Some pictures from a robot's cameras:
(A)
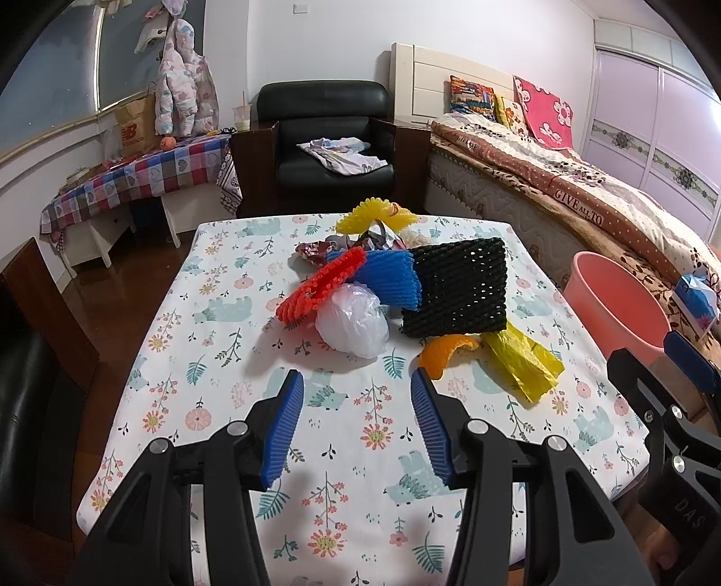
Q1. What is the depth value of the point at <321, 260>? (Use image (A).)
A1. 12 inches

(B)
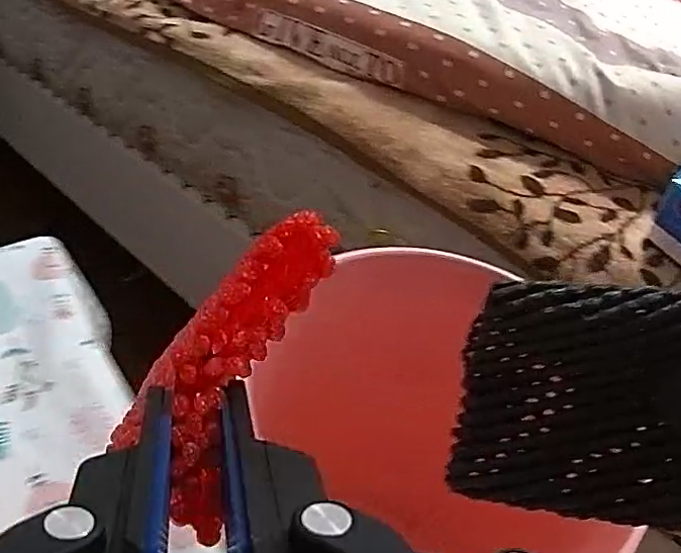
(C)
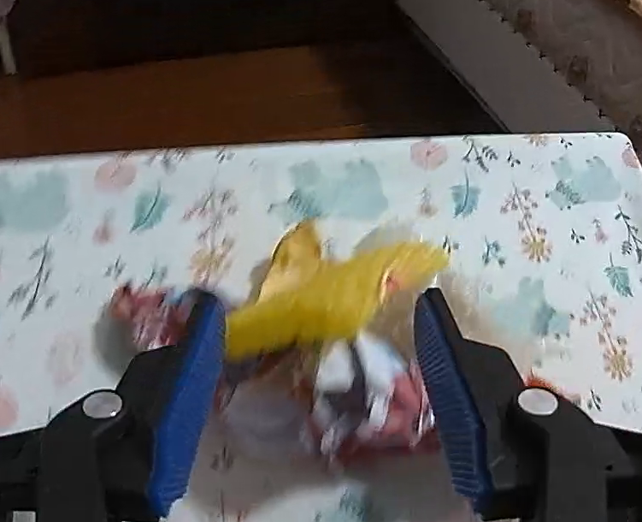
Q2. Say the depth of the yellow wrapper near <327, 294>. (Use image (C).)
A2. 6 inches

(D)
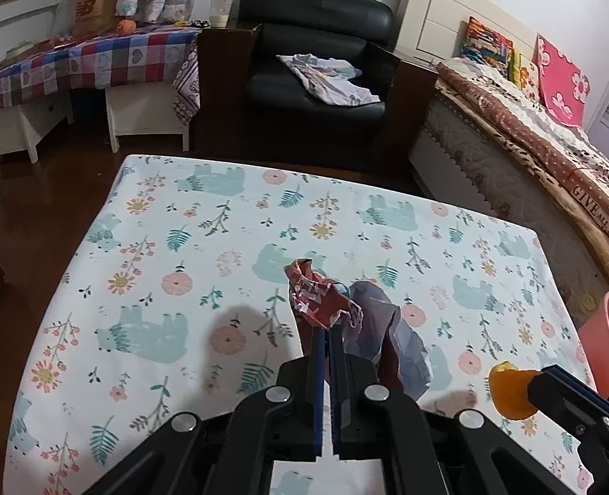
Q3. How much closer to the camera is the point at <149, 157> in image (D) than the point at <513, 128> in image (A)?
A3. 46 inches

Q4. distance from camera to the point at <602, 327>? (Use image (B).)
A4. 8 inches

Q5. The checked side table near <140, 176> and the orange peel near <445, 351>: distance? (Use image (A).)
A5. 56 inches

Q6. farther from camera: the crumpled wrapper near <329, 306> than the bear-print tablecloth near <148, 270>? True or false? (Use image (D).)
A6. False

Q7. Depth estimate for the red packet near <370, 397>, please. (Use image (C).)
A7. 6 inches

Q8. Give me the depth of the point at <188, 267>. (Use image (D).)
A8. 9 inches

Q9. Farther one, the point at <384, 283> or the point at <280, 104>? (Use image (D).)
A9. The point at <280, 104>

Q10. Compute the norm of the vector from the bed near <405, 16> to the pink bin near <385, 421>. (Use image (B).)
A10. 15 inches

